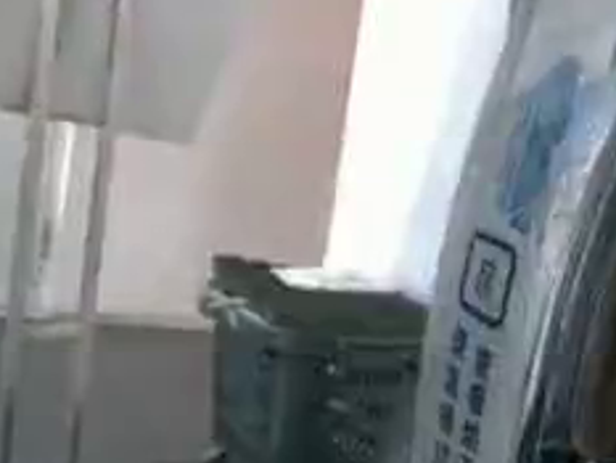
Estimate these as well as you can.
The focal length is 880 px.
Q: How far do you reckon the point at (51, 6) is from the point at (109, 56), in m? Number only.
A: 0.141
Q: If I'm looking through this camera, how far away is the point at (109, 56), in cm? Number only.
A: 144.2
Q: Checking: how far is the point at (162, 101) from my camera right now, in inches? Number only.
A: 62.1
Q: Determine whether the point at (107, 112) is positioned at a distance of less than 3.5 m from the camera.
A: yes
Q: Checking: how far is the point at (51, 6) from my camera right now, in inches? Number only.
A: 52.1
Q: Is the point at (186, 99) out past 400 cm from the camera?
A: no
